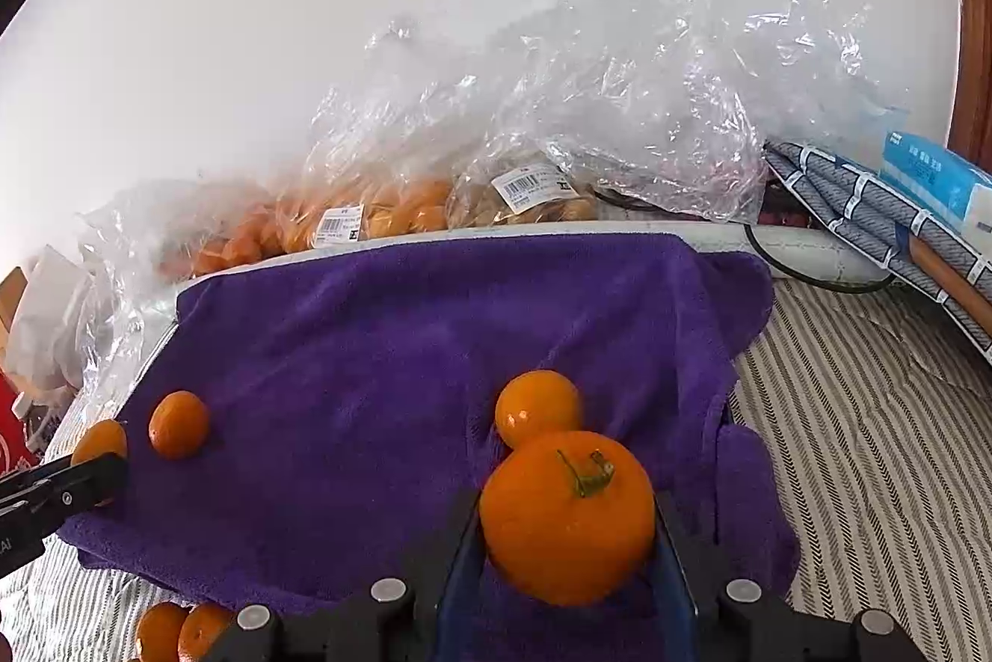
If you swept your gaze across the photo from one side edge to the other, which edge, right or left, should you start from to reach the round orange @ (177, 424) as late as possible? Return JSON.

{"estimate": "right"}

If a hand at the photo's centre reaches for the round orange @ (177, 424), does it go right or left? Return JSON.

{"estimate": "left"}

In a coordinate system for this image where y increases upward, would the round orange @ (177, 424) get a higher y value than the stemmed orange @ (568, 536)? Return JSON.

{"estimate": "yes"}

